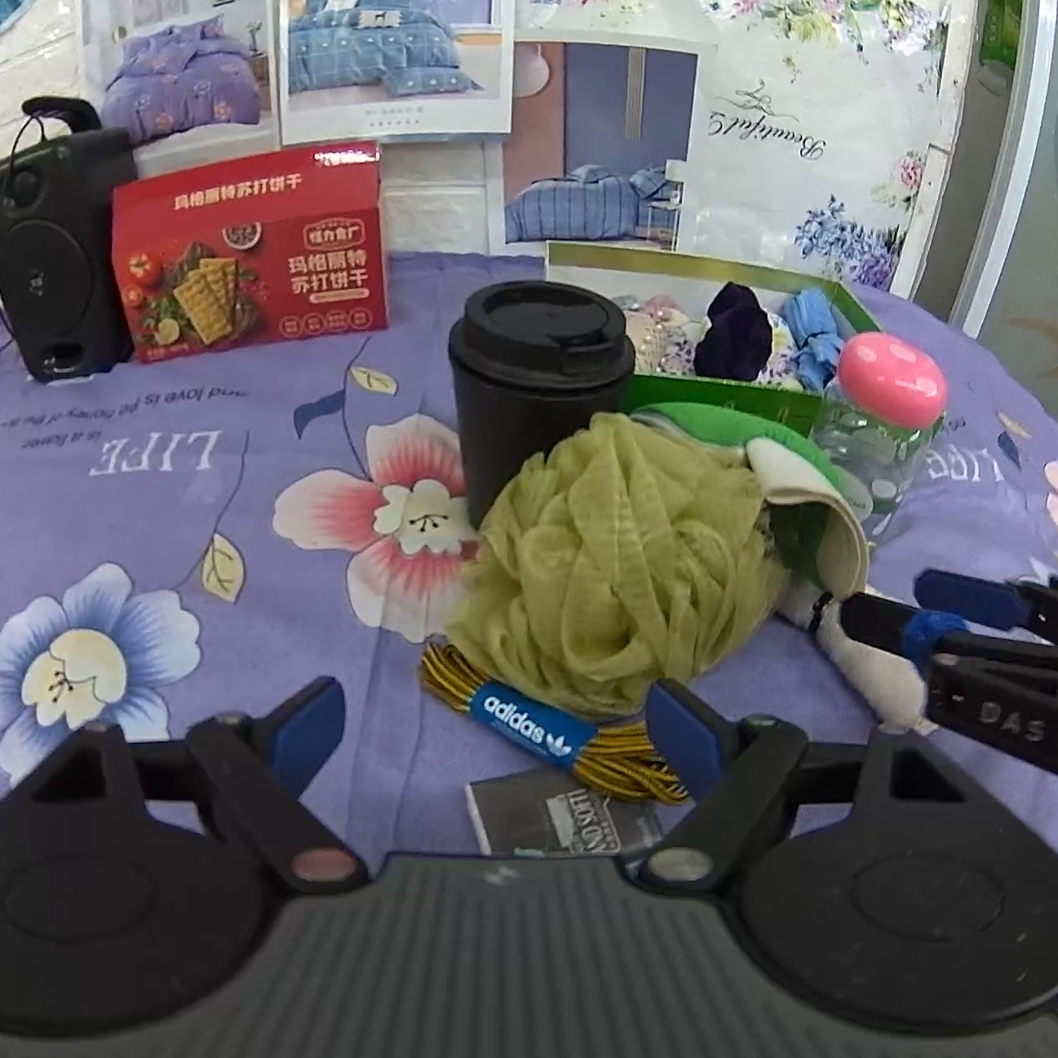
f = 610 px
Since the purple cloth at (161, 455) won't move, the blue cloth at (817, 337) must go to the left in the image to meet it.
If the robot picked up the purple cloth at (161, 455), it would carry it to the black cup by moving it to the right in the frame.
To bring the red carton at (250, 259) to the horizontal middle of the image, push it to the right.
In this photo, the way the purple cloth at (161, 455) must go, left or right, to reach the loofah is right.
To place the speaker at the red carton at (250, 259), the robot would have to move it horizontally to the right in the image.
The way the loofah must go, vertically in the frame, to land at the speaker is up.
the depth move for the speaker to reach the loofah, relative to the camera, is closer
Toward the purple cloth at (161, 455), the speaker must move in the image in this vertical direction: down.
